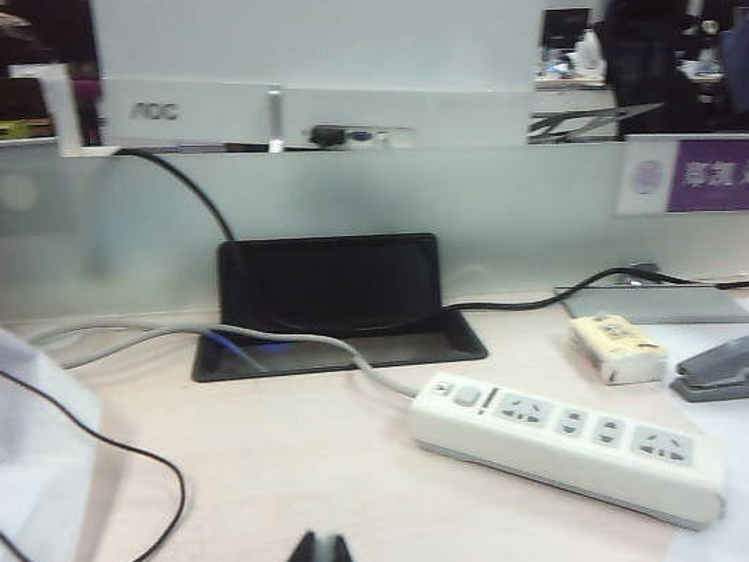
1. Jaw opening for the power strip @ <655, 471>?
(A) 39 mm
(B) 56 mm
(B)
2. Along its longest axis, how long is the power strip @ <655, 471>?
(A) 192 mm
(B) 131 mm
(A)
3. What's the range from the camera to the power strip @ <655, 471>?
(A) 770 mm
(B) 372 mm
(B)
